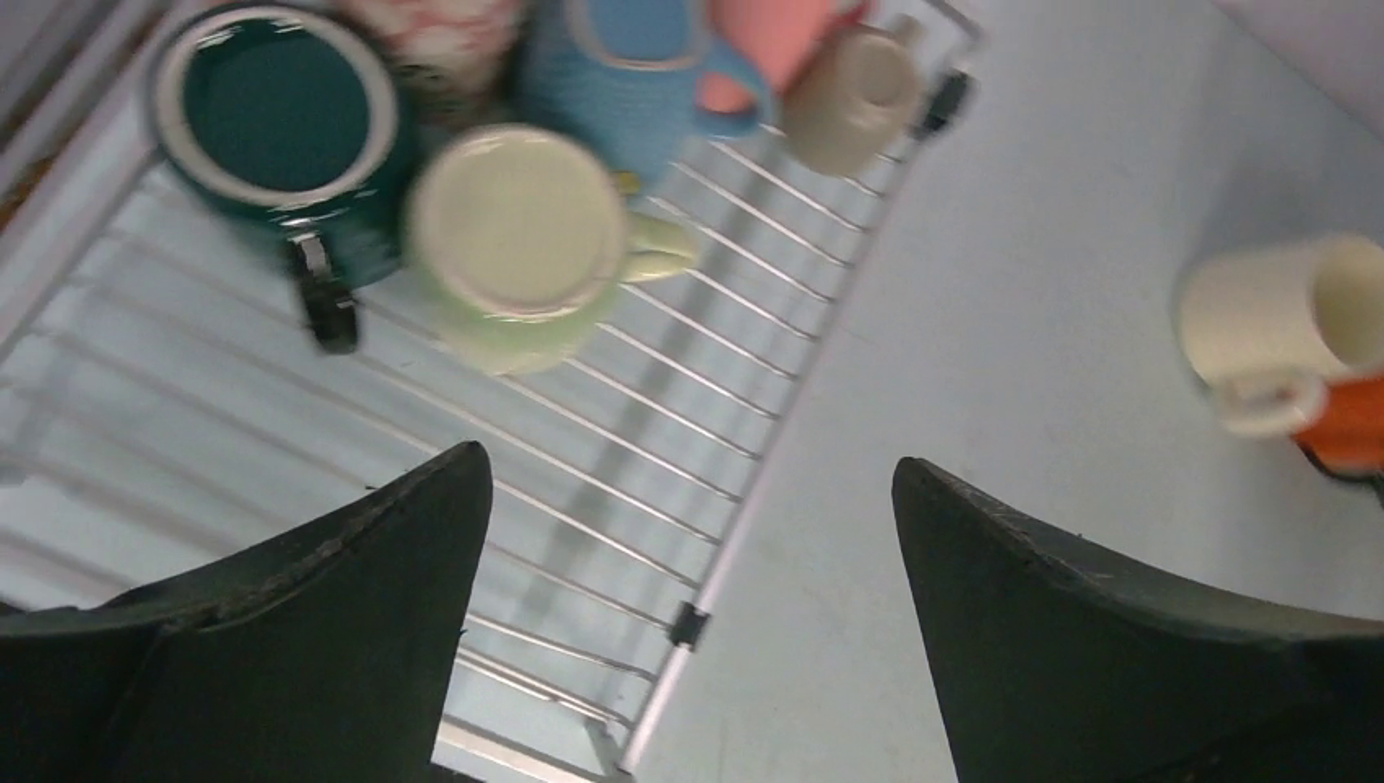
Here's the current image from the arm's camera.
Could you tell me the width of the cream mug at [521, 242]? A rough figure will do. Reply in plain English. About 0.08 meters.
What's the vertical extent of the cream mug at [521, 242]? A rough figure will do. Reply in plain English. It's 0.13 meters tall.
